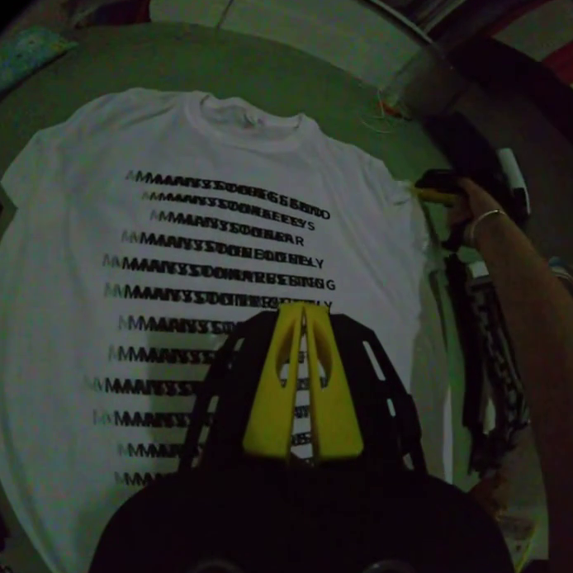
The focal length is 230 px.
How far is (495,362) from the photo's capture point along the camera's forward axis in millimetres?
319

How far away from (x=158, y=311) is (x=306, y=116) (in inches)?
22.26

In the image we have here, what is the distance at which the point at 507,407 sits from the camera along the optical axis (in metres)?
0.268

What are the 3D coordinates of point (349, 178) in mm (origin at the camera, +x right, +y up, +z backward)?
(124, 223, -444)

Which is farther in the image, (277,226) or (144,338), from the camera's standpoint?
(277,226)

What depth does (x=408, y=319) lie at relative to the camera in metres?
0.353

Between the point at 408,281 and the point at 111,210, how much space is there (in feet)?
1.540

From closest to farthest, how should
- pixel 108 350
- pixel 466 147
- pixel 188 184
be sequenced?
pixel 108 350, pixel 188 184, pixel 466 147

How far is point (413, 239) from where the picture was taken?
17.55 inches

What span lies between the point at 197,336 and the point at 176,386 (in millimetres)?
57

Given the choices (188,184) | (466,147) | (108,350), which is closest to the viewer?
(108,350)

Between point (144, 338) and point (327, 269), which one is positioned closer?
point (144, 338)

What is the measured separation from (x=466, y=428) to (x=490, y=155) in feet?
4.946

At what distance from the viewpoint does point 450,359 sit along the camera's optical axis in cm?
36.9

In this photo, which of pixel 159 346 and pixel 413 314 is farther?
pixel 413 314

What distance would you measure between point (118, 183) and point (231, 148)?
0.187 meters

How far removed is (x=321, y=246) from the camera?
0.345 meters

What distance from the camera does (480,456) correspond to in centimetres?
28.2

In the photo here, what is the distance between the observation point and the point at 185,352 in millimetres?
226

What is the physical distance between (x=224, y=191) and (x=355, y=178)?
0.281 meters

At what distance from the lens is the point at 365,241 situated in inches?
15.13

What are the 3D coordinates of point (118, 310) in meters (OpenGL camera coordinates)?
(-0.178, -0.019, -0.212)

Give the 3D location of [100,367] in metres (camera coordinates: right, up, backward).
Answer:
(-0.191, -0.072, -0.184)
